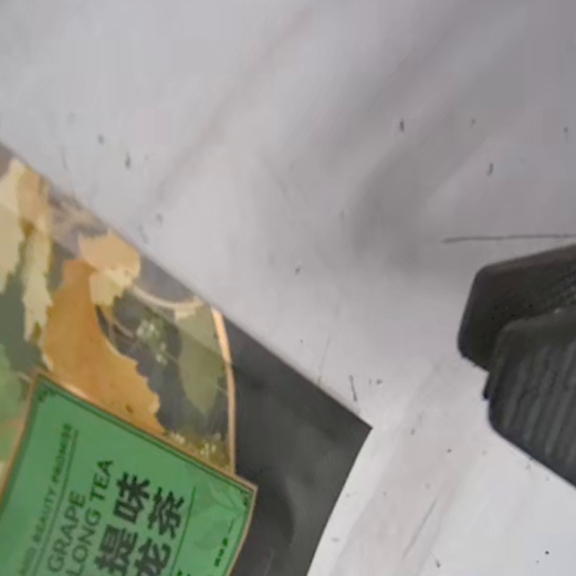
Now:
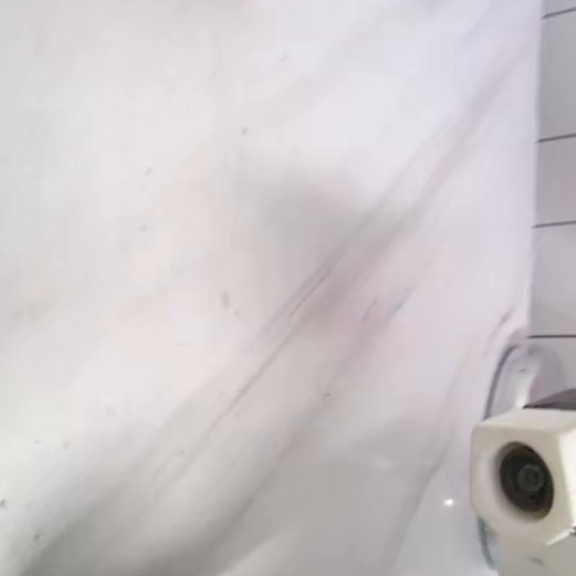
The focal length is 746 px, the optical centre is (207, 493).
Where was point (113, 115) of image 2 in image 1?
out of view
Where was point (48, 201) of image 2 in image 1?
out of view
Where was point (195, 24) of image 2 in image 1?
out of view
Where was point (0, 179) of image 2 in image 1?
out of view
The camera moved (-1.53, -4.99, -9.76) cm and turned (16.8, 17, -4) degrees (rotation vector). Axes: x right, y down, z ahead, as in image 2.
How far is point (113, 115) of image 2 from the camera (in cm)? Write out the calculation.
In image 1: out of view, so can't triangulate
Estimated depth ≈ 18.5 cm
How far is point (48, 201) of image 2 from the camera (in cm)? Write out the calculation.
In image 1: out of view, so can't triangulate
Estimated depth ≈ 17.0 cm
